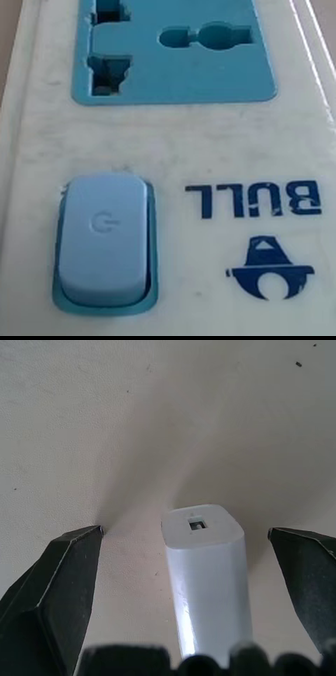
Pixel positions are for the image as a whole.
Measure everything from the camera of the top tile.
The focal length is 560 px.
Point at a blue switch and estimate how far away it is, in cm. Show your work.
Position in the image: (106, 245)
Edge pixels: (105, 171), (105, 314)
Size in pixels = 314 - 171 = 143 px
Real size ≈ 1.8 cm
Distance from the camera = focal length · real size / size in pixels = 560 · 1.8 / 143 = 7.0 cm
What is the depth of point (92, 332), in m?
0.06
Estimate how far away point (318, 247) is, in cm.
6.9
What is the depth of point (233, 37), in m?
0.10
